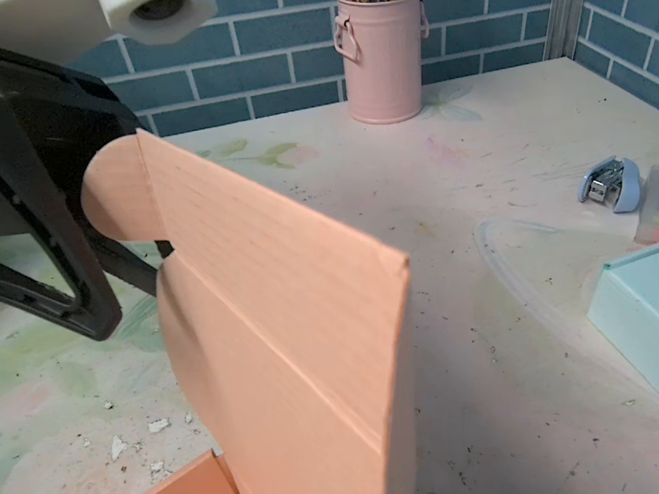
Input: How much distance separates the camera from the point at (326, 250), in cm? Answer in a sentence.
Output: From the lens, the point at (326, 250) is about 8.4 cm away.
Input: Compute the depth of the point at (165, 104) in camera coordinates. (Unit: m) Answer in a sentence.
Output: The camera sees the point at (165, 104) at a depth of 0.693 m.
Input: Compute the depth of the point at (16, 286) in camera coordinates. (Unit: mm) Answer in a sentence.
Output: Relative to the camera, the point at (16, 286) sits at a depth of 189 mm.
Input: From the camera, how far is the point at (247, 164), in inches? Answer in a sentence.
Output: In camera coordinates, the point at (247, 164) has a depth of 22.2 in.
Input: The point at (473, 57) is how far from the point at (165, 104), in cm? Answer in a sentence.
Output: The 3D distance between the point at (165, 104) and the point at (473, 57) comes to 43.6 cm.
